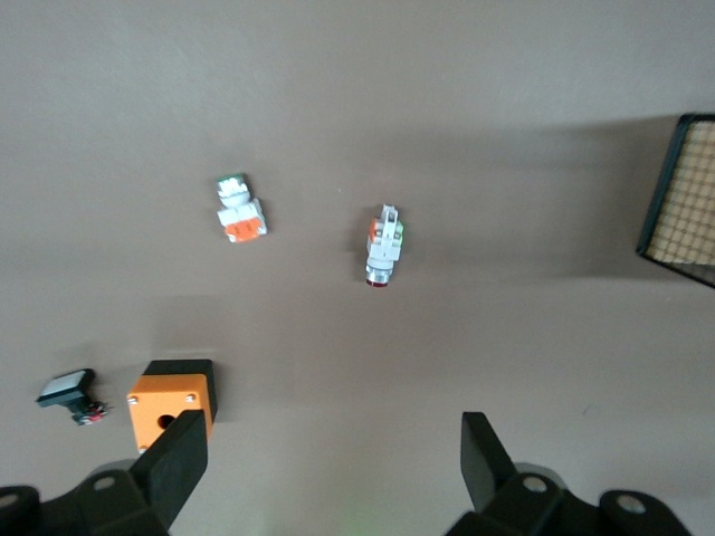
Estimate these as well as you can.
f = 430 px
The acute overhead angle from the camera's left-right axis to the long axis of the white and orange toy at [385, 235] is 80°.
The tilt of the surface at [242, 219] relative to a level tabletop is 3°.
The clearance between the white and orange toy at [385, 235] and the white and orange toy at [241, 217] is 101 mm.
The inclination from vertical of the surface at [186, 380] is 3°.
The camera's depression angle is 70°.
